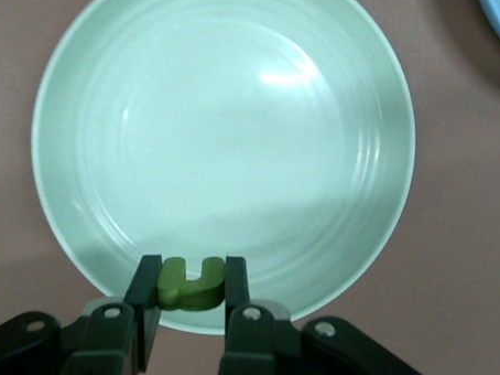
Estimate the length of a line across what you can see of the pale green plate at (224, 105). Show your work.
Real size ≈ 19.4 cm
Edge pixels: (36, 105), (413, 151)
Apparent size = √((413 − 36)² + (151 − 105)²) = 380 px
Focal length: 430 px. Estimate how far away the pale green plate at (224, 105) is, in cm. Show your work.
Distance from the camera = focal length × real size ÷ apparent size = 430 × 19.4 ÷ 380 = 22.0 cm
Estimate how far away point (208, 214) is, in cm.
24.0
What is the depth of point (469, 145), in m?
0.261
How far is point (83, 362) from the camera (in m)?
0.090
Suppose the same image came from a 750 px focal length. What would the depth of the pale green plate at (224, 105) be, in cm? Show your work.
Distance from the camera = focal length × real size ÷ apparent size = 750 × 19.4 ÷ 380 = 38.3 cm
